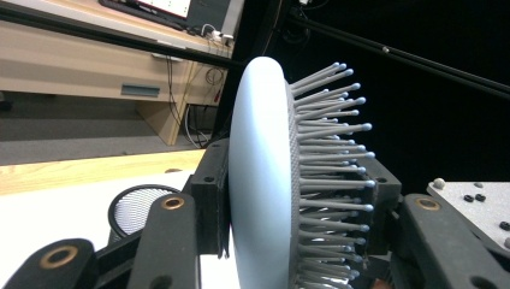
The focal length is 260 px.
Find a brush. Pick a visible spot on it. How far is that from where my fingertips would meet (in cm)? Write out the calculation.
Where the fingertips would meet: at (277, 161), depth ~ 11.4 cm
Brush: at (295, 177), depth ~ 7.7 cm
Forward = object depth - fingertip depth = 7.7 - 11.4 = -3.7 cm
Right of the fingertips ~ 0.2 cm
Down from the fingertips ~ 0.2 cm
Straight-line distance = sqrt(forward**2 + right**2 + down**2) = sqrt((-3.7)**2 + 0.2**2 + 0.2**2) = 3.7 cm
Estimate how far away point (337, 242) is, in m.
0.081
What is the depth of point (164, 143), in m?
1.799
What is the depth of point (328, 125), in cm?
9.5
